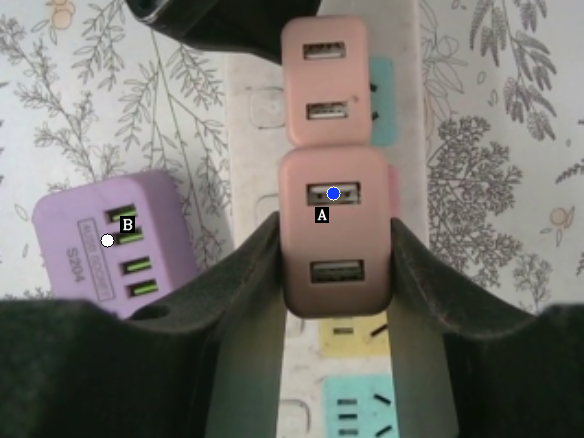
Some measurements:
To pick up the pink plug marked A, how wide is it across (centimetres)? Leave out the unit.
2.5
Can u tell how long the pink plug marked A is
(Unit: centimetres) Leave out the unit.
3.9
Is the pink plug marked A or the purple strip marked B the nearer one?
pink plug
